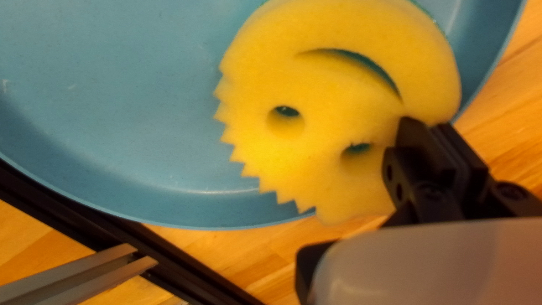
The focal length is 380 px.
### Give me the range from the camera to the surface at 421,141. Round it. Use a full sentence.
The distance between the lens and the surface at 421,141 is 13 centimeters.

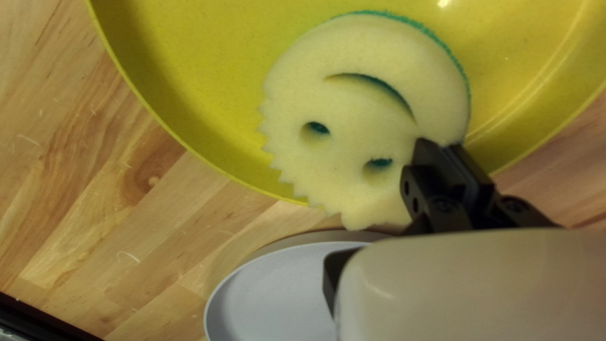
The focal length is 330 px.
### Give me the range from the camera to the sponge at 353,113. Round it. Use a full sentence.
The distance between the lens and the sponge at 353,113 is 15 centimeters.

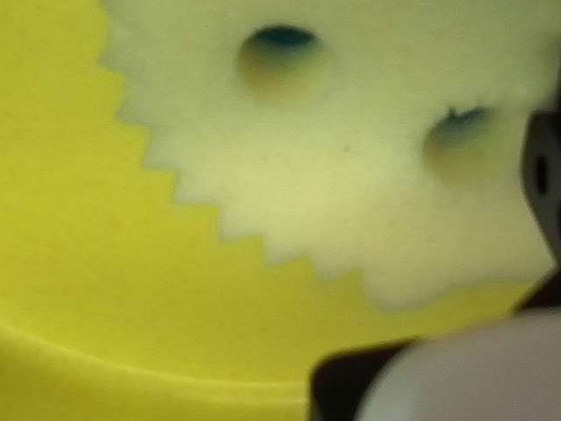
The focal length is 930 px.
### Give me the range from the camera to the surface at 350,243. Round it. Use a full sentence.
The distance between the lens and the surface at 350,243 is 18 centimeters.

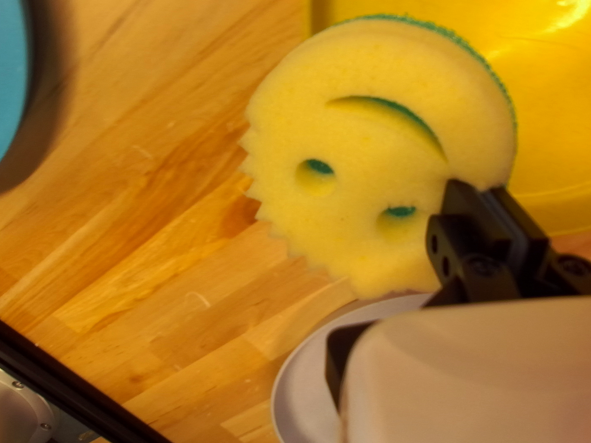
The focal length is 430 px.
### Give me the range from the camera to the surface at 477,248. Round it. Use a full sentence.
The distance between the lens and the surface at 477,248 is 12 centimeters.

